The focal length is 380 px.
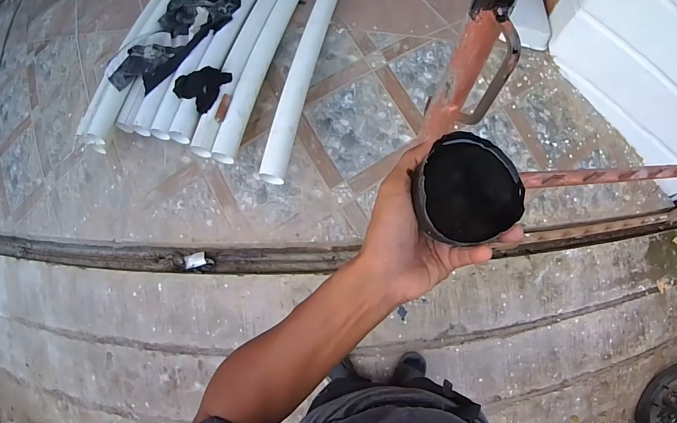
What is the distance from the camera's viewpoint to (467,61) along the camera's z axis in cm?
37.2

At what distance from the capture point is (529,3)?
1.387 meters

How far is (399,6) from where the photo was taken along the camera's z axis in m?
1.523

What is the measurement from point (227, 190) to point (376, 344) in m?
0.793

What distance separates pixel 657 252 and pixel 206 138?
6.531 feet

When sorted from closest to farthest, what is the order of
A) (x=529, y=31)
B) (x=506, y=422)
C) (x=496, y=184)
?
1. (x=496, y=184)
2. (x=506, y=422)
3. (x=529, y=31)

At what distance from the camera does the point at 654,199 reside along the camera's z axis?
4.502 feet

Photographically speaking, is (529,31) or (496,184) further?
(529,31)

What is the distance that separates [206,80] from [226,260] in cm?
68.9

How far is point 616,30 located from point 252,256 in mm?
1674

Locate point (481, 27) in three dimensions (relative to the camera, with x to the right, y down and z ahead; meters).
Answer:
(0.134, -0.179, 0.323)

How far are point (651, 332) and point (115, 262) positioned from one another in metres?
2.422

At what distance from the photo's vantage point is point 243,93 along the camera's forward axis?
127.4 cm

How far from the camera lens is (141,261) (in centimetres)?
147.2

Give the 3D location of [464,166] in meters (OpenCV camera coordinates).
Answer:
(0.098, -0.035, 0.286)

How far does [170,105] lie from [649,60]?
1.831 m

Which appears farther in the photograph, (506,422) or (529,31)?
(529,31)

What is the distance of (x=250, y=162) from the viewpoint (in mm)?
1436

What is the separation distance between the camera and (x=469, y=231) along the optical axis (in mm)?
263

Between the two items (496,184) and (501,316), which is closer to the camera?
(496,184)

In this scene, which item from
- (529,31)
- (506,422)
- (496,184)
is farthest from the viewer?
(529,31)

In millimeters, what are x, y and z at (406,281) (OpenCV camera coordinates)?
(50, 54, 285)

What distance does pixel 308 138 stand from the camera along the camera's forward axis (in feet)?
4.651
